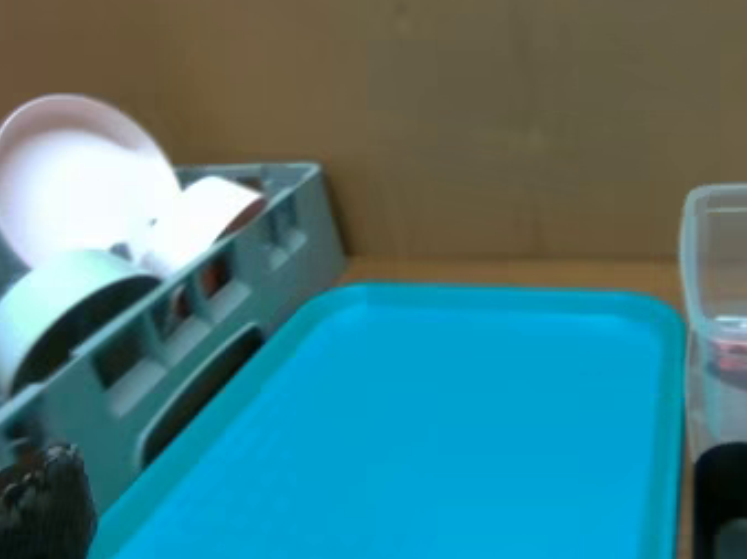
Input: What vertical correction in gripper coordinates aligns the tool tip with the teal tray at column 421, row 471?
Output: down 235 mm
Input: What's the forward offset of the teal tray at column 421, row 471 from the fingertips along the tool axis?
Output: 249 mm
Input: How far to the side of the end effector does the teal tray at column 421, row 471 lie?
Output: left 8 mm
